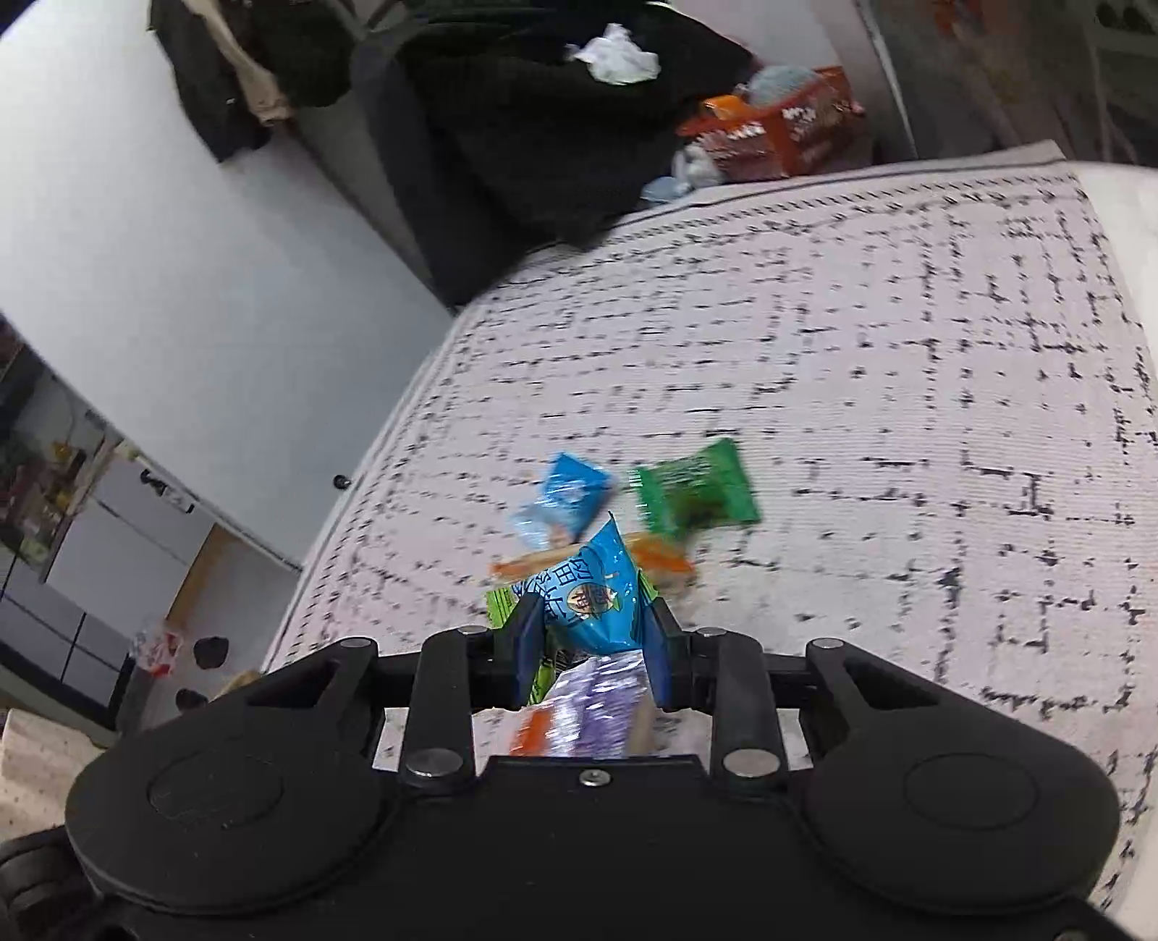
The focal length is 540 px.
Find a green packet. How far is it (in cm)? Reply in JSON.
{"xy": [697, 491], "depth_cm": 25.4}
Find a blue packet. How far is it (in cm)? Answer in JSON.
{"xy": [588, 593], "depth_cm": 13.3}
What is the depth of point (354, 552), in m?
0.46
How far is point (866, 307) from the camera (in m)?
0.28
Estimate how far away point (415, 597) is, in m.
0.37
